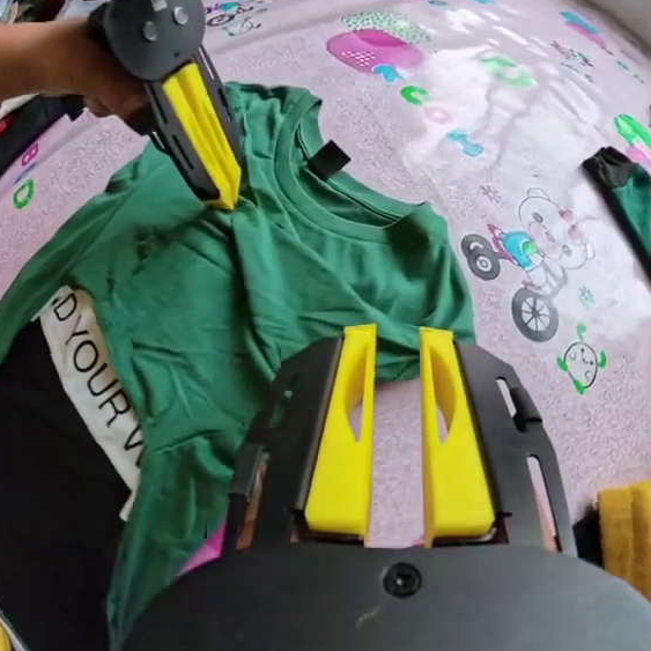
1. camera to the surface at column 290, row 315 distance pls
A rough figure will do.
0.28 meters
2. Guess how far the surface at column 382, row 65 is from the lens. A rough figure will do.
0.40 meters
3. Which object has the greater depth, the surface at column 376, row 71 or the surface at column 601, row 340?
the surface at column 376, row 71
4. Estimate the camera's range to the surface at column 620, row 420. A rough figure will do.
0.25 meters
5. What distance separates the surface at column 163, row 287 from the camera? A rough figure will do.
0.28 meters
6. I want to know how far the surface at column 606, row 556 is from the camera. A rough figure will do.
0.18 meters
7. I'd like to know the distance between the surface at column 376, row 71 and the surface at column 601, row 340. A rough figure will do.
0.48 meters
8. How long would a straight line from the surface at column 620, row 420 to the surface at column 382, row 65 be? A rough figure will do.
0.59 meters
